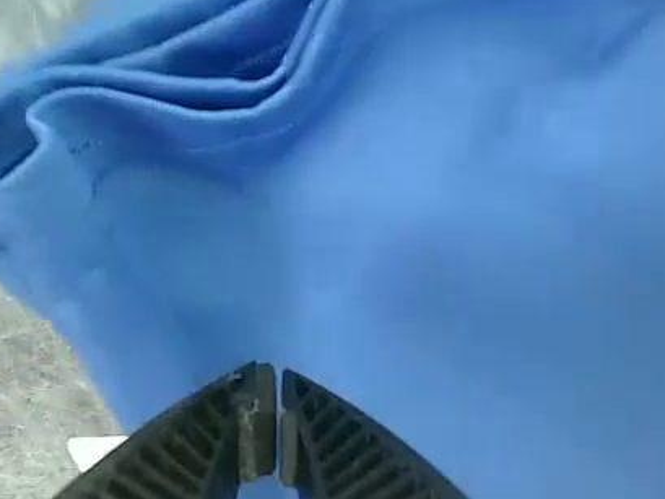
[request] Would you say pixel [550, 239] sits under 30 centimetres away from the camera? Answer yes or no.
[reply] Yes.
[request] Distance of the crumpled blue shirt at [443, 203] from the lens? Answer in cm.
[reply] 16.3 centimetres.
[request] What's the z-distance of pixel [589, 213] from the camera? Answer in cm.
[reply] 16.5 centimetres.
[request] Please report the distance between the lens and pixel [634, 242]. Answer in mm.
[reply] 168 millimetres.
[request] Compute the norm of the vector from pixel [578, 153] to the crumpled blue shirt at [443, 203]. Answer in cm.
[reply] 3.0 centimetres.
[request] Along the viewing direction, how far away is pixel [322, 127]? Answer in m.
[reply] 0.157 metres.
